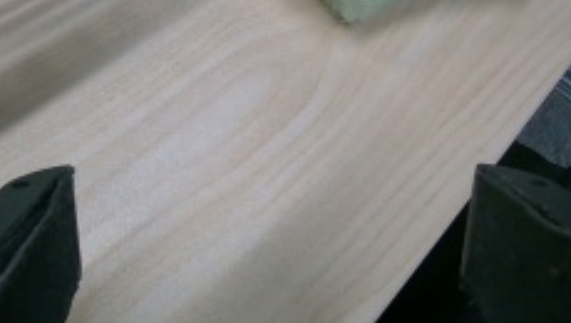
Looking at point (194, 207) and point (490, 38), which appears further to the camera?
point (490, 38)

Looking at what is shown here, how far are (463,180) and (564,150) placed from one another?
118.2cm

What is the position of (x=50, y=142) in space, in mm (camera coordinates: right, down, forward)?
(-56, -4, 124)

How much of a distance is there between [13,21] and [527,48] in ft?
0.533

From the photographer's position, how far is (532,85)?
181 mm

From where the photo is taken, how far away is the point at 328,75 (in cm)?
15.9

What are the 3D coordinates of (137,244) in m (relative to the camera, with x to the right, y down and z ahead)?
(-0.033, 0.019, 0.119)

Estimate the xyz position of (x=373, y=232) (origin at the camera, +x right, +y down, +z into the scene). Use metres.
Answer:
(0.022, 0.018, 0.139)

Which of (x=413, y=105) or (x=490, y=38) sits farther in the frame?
(x=490, y=38)

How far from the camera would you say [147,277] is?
11.6cm

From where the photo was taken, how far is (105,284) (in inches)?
4.45

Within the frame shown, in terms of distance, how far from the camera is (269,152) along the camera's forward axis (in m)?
0.141

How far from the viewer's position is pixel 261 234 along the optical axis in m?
0.129

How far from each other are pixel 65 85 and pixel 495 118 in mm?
125

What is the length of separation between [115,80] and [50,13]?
0.028m

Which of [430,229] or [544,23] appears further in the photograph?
[544,23]

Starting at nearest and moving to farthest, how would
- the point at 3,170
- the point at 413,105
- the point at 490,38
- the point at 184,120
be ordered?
the point at 3,170 < the point at 184,120 < the point at 413,105 < the point at 490,38

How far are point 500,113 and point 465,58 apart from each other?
0.021 metres

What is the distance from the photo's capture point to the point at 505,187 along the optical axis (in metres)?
0.088

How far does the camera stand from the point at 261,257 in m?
0.127

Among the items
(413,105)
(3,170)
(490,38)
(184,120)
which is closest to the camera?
(3,170)

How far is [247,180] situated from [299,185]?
1.4cm

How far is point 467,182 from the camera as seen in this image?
155mm
